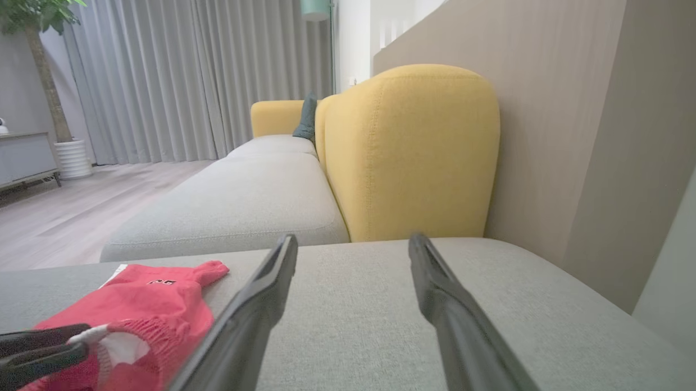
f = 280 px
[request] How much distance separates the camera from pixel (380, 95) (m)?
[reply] 0.556
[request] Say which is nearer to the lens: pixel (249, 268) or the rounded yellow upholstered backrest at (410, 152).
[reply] pixel (249, 268)
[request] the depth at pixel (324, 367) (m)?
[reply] 0.227
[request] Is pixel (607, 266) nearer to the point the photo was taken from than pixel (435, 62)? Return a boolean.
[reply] true
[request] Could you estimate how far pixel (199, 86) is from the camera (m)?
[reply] 3.423
